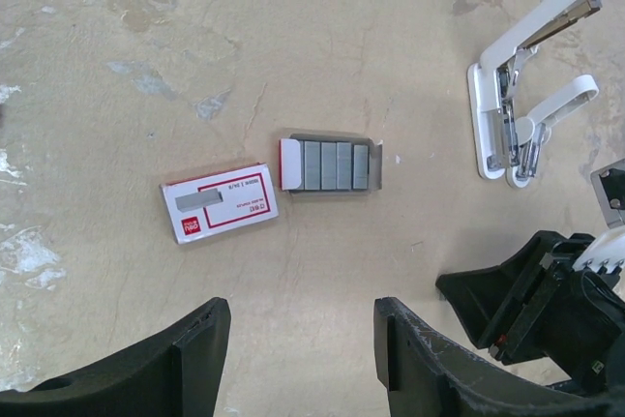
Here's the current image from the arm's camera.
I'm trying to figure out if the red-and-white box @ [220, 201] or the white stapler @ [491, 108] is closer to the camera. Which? red-and-white box
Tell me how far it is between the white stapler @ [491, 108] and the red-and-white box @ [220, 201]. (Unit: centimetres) 25.0
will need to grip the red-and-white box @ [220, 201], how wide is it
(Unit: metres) 0.037
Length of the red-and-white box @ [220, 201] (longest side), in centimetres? 6.8
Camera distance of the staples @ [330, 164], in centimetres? 31.0
